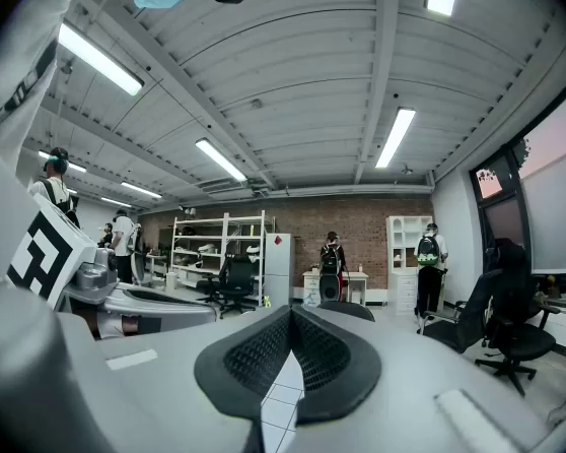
Question: Find the difference in distance from the camera, the spot at [236, 311] versus the spot at [182, 115].
Answer: 0.88 m.

Question: Measure how far the spot at [204, 269] and the spot at [190, 204] are from each other.
Answer: 2.34 m.

Question: Is the spot at [190, 204] out past 2 m from the camera?
Answer: Yes.

